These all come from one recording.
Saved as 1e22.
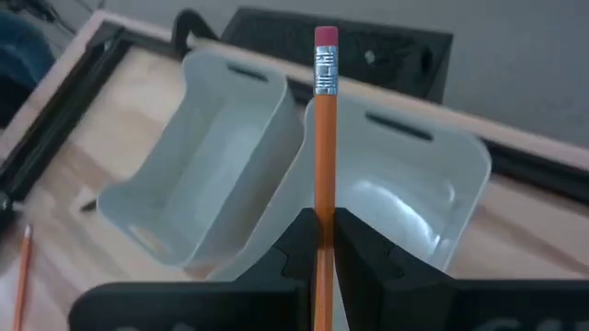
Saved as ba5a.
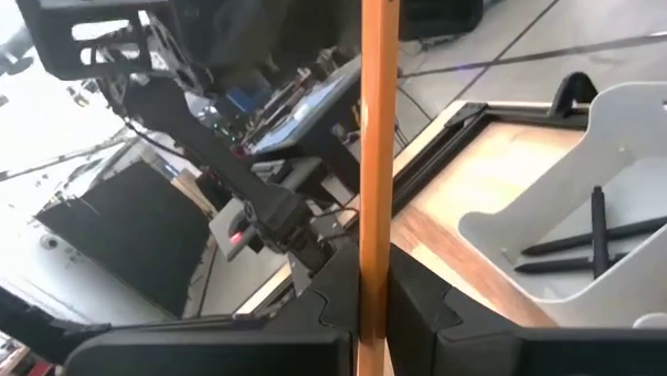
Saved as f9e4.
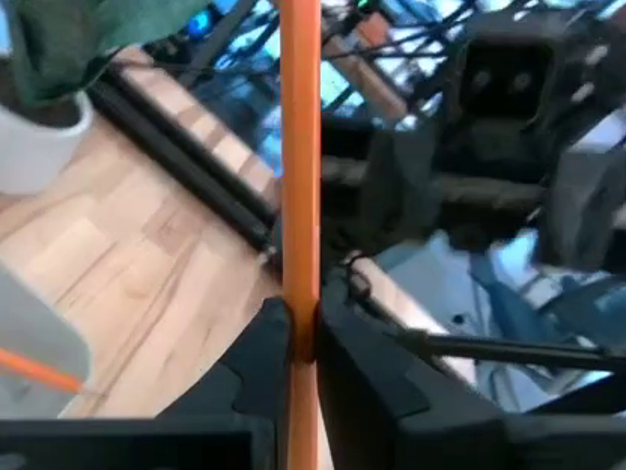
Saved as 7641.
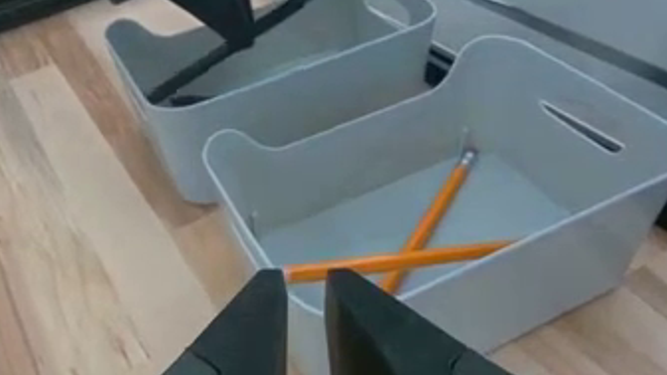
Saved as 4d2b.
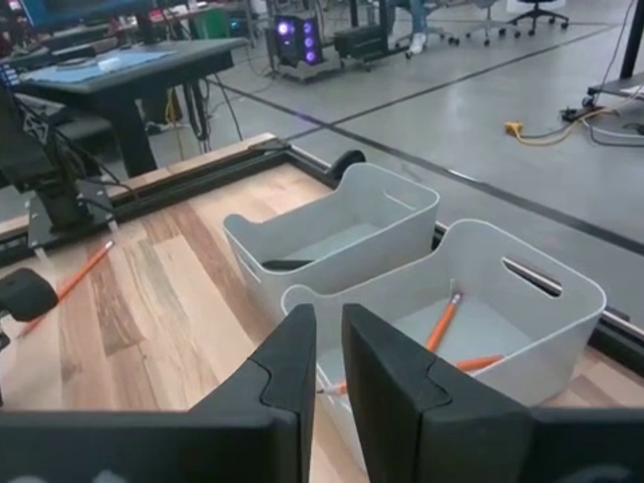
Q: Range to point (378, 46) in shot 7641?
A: That's 39 cm.
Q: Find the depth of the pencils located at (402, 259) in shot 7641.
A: The camera is 35 cm from the pencils located at (402, 259) in shot 7641.
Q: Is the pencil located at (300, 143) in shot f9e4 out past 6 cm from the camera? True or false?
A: True
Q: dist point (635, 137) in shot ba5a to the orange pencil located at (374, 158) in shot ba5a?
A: Somewhere around 37 cm.
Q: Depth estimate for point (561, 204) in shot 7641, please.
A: That's 39 cm.
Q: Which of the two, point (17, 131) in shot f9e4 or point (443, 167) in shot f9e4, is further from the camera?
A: Point (17, 131) in shot f9e4 is farther.
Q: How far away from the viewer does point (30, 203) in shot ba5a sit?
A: Point (30, 203) in shot ba5a sits about 335 cm away.
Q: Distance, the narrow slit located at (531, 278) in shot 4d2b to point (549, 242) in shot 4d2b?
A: About 177 cm.
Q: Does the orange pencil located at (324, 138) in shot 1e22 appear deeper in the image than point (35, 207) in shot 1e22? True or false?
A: False
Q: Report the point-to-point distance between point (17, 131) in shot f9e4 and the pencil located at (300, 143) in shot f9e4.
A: About 32 cm.
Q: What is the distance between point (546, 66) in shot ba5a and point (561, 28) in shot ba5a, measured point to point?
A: Roughly 51 cm in a straight line.
